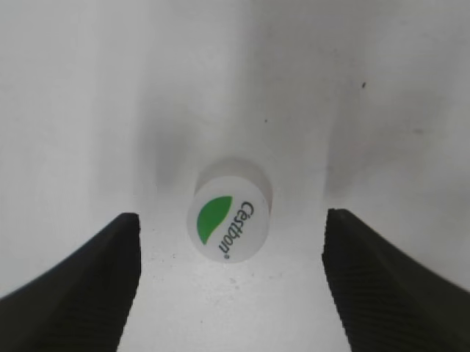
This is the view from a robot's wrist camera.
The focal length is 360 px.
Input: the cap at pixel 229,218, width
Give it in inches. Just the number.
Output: 1.2
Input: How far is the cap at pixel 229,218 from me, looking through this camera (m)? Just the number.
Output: 0.132
